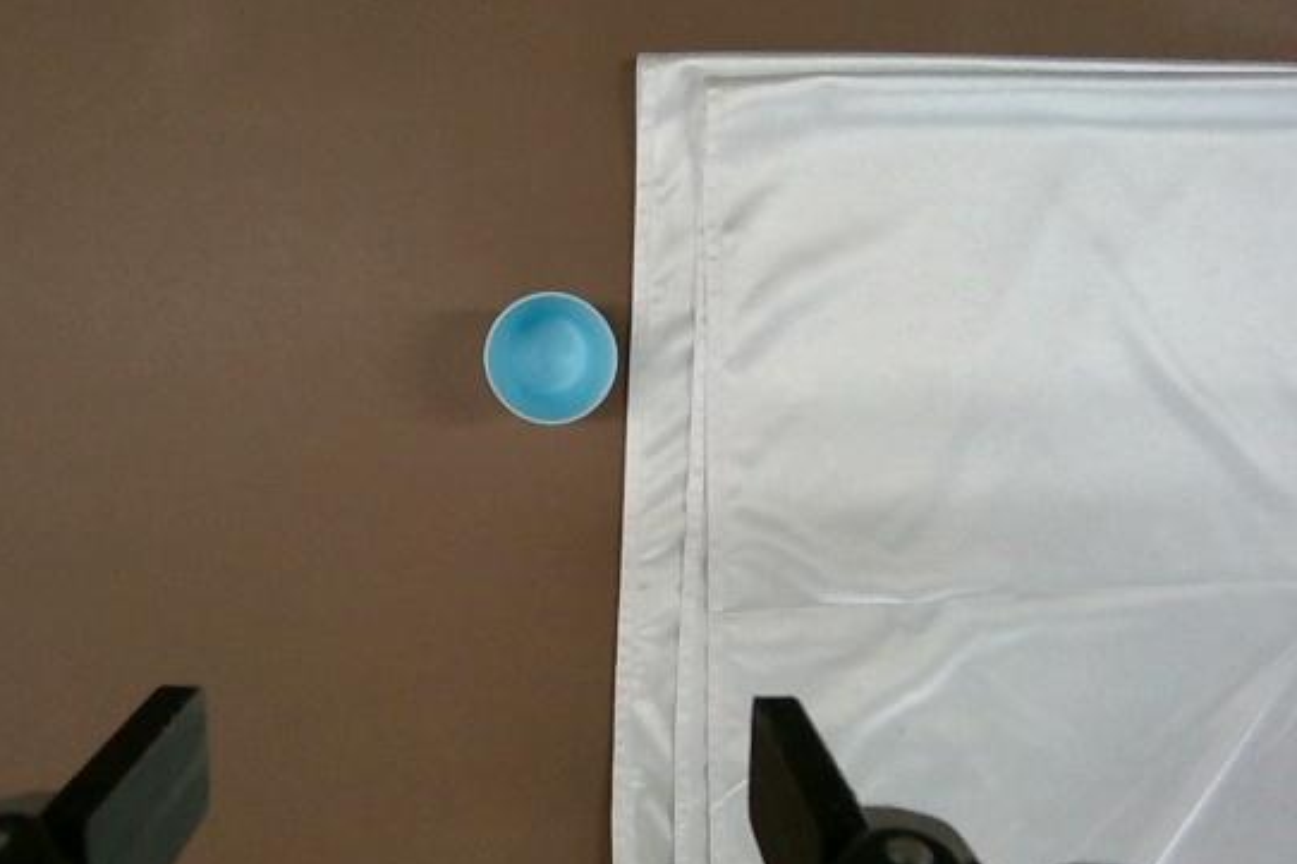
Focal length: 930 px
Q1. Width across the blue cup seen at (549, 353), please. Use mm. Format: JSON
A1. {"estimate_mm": 80}

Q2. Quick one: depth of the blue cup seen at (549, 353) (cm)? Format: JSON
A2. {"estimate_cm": 58.4}

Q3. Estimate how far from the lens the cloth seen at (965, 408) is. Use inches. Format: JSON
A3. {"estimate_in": 24.6}

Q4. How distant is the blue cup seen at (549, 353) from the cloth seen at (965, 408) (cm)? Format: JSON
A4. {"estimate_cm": 28.7}

